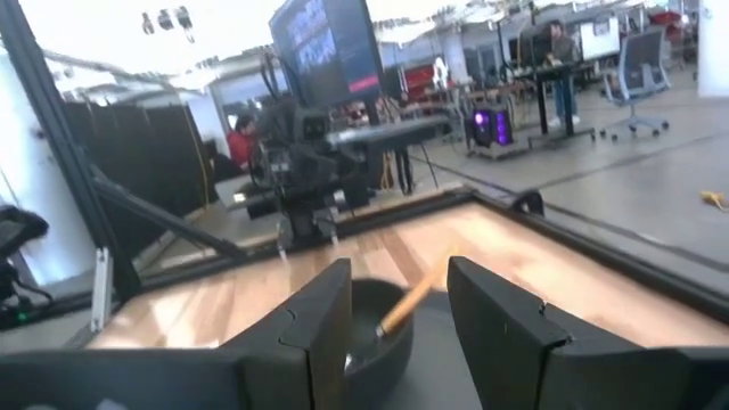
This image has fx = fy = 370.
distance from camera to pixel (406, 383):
0.35 metres
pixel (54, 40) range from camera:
3.53 metres
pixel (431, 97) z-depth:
5.36 metres
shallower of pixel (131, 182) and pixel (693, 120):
Pixel (131, 182)
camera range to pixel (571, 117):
4.73 metres
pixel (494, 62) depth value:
5.23 metres
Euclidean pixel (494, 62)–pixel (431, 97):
1.01 metres
